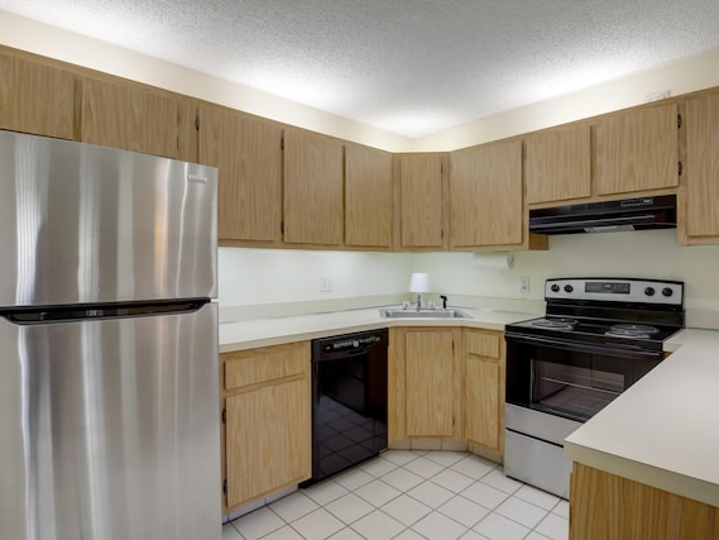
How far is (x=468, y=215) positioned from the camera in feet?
9.47

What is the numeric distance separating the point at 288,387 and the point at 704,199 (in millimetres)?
2327

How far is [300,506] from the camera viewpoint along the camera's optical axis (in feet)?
7.03

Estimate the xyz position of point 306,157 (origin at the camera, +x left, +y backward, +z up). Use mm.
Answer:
(336, -2505, 713)

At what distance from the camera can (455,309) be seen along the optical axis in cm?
320

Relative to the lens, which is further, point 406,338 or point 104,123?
point 406,338

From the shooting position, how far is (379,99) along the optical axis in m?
2.76

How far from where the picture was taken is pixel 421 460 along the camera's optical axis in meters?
2.64

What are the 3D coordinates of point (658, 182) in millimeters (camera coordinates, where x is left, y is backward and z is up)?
(-1584, -2087, 461)

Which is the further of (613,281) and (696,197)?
(613,281)

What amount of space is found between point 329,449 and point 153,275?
4.83 ft

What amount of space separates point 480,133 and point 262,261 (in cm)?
198

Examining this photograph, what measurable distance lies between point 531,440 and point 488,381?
1.32 ft

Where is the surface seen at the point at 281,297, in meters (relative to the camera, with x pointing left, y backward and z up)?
(0.54, -2.73, -0.19)

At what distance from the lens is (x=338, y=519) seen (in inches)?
79.8

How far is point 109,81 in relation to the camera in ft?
5.79

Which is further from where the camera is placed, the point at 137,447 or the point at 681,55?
the point at 681,55

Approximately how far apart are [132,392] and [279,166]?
1480 millimetres

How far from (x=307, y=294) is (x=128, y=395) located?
1.59 metres

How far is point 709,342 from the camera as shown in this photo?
187cm

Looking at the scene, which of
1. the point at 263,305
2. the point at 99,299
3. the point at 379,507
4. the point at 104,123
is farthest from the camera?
the point at 263,305

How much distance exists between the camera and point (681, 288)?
7.26 feet

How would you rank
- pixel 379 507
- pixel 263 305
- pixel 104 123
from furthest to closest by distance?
pixel 263 305 > pixel 379 507 > pixel 104 123
